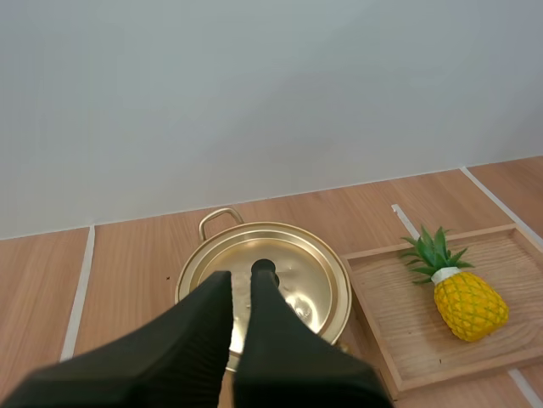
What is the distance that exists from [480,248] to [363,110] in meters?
0.24

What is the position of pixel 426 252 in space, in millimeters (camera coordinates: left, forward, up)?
(-169, 373, -56)

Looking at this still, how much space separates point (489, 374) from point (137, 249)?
0.43 meters

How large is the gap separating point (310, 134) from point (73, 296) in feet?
1.20

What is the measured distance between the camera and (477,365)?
316 millimetres

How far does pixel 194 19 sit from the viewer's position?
33.0 centimetres

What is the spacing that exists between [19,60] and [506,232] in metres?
0.61

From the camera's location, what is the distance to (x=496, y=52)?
0.44 meters

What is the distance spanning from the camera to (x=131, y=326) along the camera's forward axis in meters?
0.37

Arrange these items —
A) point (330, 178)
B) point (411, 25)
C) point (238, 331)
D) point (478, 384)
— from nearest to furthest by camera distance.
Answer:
point (238, 331)
point (478, 384)
point (411, 25)
point (330, 178)

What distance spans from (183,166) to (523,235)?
1.526 feet

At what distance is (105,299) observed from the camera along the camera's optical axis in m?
0.39

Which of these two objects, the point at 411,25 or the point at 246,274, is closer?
the point at 246,274

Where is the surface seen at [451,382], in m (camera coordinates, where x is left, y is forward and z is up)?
(-0.169, 0.317, -0.173)

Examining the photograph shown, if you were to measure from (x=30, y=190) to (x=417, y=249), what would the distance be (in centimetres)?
48.5

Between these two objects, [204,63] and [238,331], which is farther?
[204,63]

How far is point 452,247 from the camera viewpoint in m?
0.44

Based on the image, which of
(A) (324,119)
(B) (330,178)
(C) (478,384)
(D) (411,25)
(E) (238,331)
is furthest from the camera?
(B) (330,178)

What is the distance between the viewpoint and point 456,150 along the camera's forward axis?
54.8cm

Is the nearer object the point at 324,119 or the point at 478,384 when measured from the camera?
the point at 478,384

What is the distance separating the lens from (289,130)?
0.45 metres

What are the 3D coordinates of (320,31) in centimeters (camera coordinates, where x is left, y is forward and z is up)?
(-4.8, 36.6, 19.2)

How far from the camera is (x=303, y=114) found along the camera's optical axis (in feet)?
1.43
